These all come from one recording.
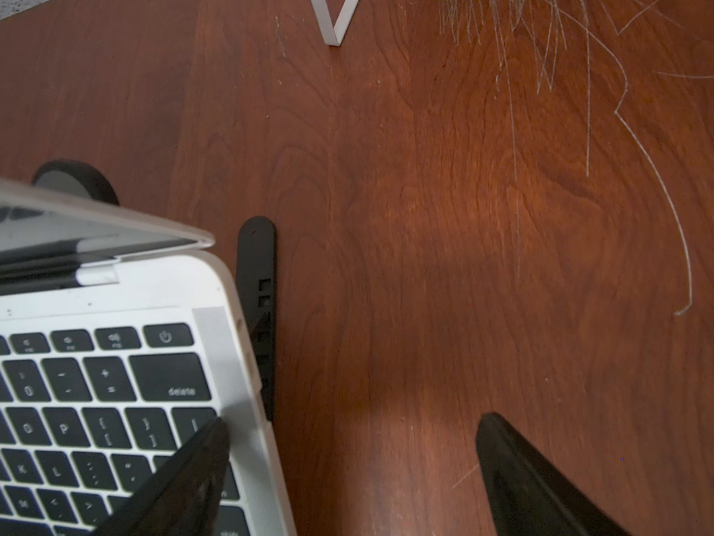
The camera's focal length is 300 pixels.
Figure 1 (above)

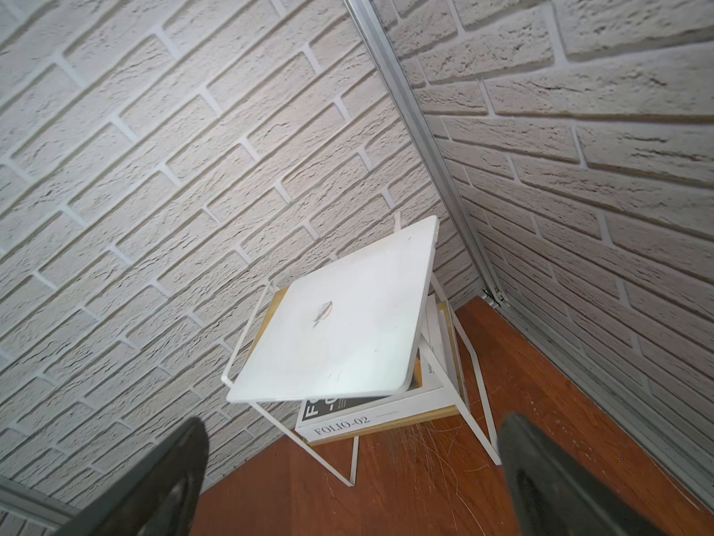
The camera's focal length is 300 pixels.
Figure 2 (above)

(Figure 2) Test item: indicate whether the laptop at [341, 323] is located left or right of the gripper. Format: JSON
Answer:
{"estimate": "left"}
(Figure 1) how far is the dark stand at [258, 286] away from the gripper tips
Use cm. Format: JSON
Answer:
{"estimate_cm": 14.1}
